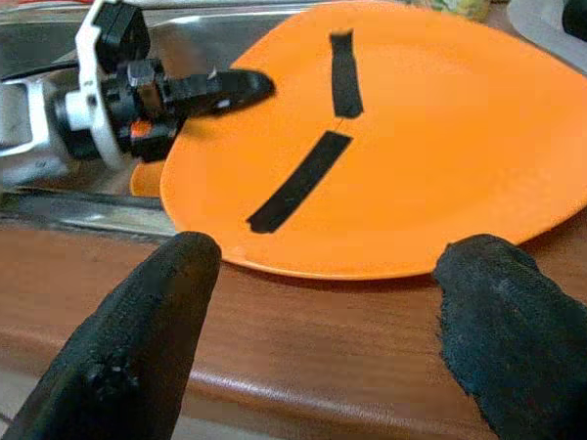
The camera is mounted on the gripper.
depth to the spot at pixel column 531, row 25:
33.7 cm
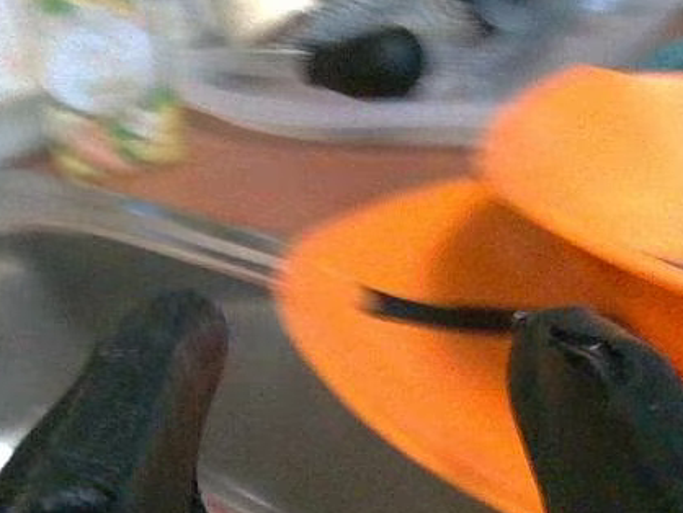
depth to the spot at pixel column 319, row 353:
17.9 cm
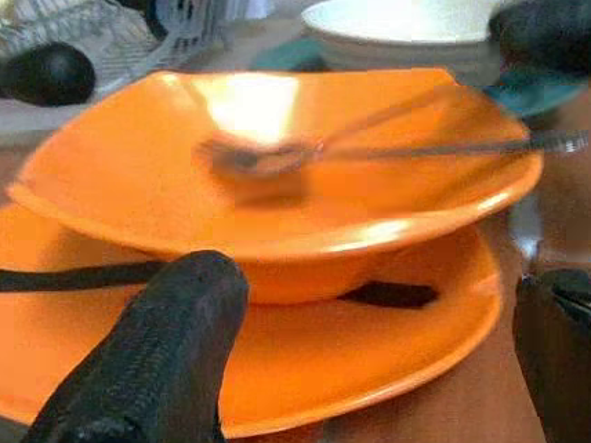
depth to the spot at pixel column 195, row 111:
28.3 cm
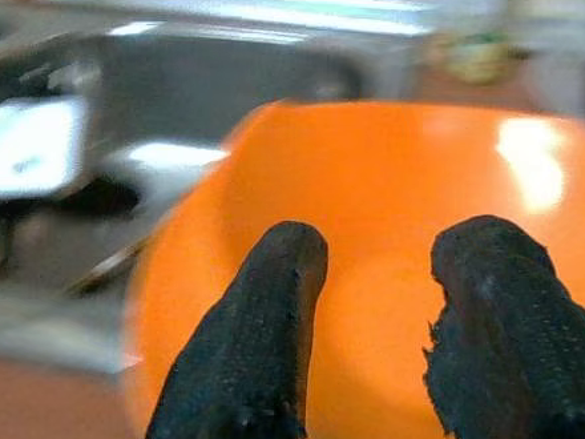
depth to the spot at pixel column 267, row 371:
6.4 cm
